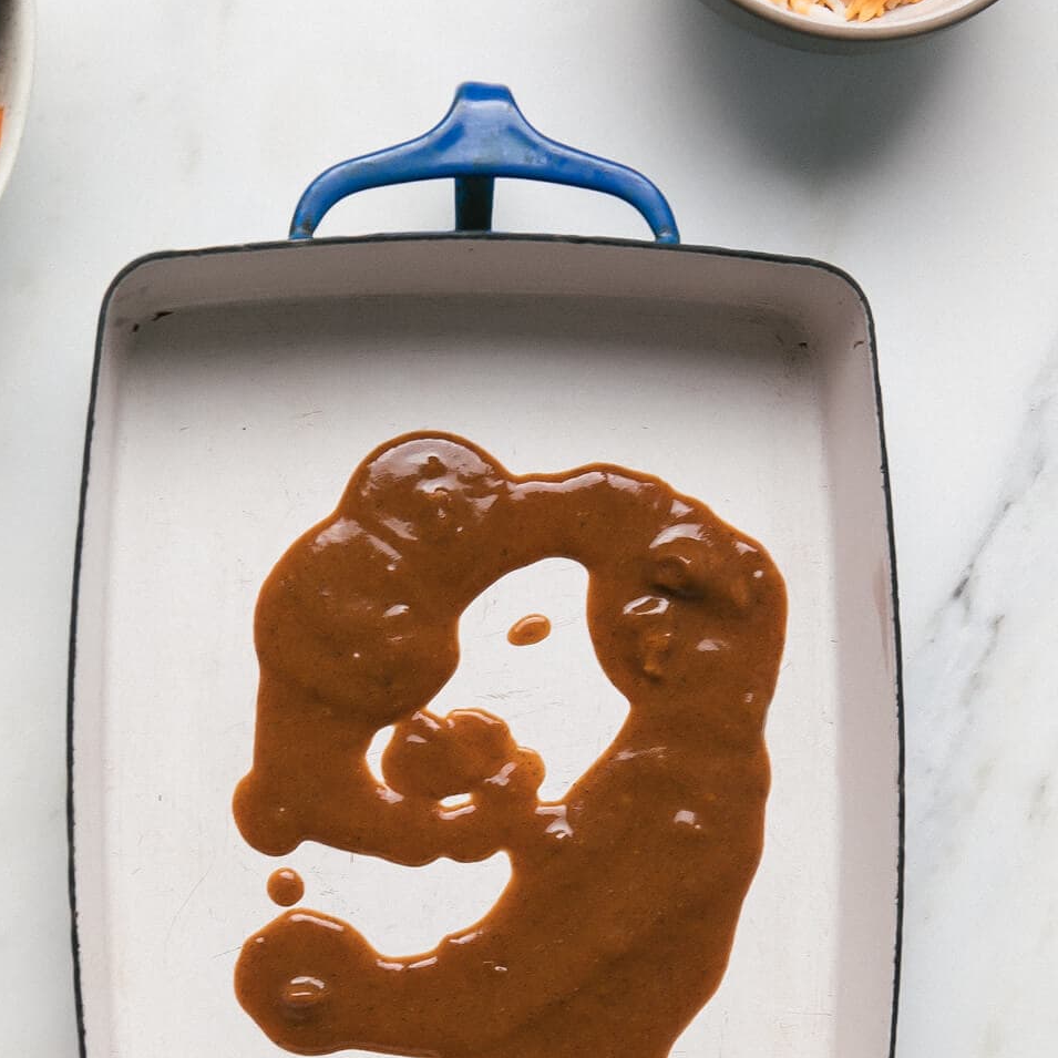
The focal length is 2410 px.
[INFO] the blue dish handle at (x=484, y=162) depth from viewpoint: 0.733 m.
